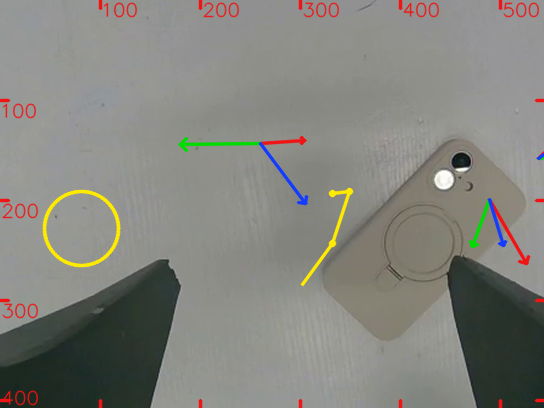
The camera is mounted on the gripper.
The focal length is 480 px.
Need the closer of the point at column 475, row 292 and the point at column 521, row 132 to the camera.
The point at column 475, row 292.
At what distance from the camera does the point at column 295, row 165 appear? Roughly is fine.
Roughly 0.35 metres.
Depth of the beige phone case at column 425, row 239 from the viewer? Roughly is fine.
Roughly 0.34 metres.
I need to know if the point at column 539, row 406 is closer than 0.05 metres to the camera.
No.
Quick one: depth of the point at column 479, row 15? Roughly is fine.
Roughly 0.33 metres.
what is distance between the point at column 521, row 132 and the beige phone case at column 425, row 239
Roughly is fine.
Roughly 0.10 metres.
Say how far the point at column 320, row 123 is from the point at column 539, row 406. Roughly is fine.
Roughly 0.28 metres.
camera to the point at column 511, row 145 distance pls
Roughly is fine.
Roughly 0.33 metres.
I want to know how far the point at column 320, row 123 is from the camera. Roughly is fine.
Roughly 0.35 metres.
